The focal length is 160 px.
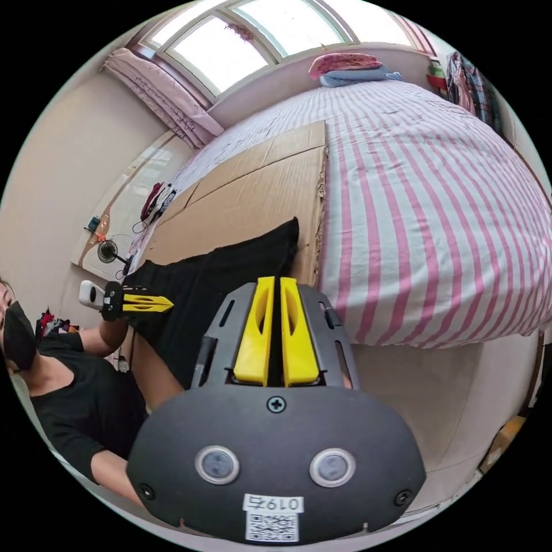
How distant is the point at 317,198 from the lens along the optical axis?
0.954 ft

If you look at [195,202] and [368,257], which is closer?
[368,257]

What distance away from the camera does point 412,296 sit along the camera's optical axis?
0.575 ft

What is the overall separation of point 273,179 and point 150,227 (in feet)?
5.144

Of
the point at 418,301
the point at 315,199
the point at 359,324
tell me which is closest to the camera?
the point at 418,301

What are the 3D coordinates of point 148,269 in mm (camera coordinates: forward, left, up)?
(658, 651, 44)

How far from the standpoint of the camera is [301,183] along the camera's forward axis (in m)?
0.339

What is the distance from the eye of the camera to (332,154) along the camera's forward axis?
1.185 ft

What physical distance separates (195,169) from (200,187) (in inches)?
36.15

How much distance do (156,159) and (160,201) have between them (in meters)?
1.251

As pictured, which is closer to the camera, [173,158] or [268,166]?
[268,166]

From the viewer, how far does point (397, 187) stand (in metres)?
0.234

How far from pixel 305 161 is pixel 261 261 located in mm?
328

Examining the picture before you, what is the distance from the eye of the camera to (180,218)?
2.374 feet

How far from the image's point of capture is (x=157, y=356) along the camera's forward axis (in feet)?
1.220

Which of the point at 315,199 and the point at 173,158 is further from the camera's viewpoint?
the point at 173,158

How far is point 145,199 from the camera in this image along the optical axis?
1547 mm

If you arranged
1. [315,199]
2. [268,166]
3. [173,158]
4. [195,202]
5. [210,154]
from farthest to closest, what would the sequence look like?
[173,158]
[210,154]
[195,202]
[268,166]
[315,199]

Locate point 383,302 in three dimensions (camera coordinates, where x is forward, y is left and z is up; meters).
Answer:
(0.196, -0.150, -0.033)

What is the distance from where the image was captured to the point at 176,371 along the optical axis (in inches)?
10.99

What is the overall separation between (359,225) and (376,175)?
153mm

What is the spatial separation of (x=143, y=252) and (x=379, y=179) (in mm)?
1499

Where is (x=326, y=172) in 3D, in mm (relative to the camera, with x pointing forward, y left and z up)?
(340, -122, 264)
